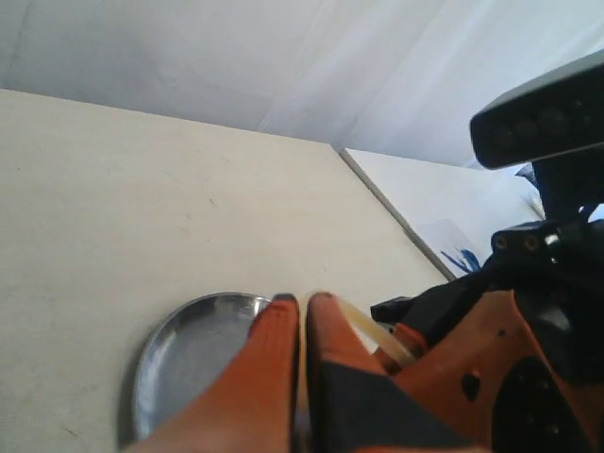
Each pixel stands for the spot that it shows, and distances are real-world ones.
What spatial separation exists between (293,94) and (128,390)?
0.709 m

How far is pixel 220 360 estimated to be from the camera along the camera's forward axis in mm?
424

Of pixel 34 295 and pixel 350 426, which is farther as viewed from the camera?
pixel 34 295

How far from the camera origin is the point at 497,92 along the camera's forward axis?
139.1cm

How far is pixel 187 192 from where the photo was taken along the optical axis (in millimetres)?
589

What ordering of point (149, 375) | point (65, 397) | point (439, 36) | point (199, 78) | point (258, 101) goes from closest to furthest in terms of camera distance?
point (65, 397) < point (149, 375) < point (199, 78) < point (258, 101) < point (439, 36)

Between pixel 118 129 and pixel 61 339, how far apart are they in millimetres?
325

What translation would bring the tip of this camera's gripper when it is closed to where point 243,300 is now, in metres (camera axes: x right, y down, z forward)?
(-0.063, 0.068, 0.370)

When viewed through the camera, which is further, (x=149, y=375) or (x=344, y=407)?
(x=149, y=375)

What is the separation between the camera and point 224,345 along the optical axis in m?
0.438

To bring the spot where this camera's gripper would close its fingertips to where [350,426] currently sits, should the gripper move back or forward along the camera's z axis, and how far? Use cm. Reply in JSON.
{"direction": "back", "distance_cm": 5.5}

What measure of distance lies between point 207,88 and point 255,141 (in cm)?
13.2

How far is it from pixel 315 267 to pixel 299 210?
121mm

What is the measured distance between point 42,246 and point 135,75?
41.6cm

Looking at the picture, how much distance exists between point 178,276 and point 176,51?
43.3 cm

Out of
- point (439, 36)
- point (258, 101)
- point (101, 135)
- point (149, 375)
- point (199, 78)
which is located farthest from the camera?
point (439, 36)

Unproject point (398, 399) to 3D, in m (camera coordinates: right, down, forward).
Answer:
(0.015, 0.030, 0.073)

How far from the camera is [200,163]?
660 mm

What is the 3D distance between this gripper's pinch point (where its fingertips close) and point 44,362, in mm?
305

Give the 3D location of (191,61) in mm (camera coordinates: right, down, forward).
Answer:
(-184, -241, 781)

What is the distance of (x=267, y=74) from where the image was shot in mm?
881

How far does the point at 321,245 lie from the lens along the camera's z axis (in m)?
0.673

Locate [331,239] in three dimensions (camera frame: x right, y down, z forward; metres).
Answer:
(0.047, 0.051, 0.702)

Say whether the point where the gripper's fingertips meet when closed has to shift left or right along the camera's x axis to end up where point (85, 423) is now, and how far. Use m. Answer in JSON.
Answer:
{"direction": "left", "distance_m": 0.152}

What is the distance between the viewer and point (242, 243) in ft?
1.875

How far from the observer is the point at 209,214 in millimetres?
580
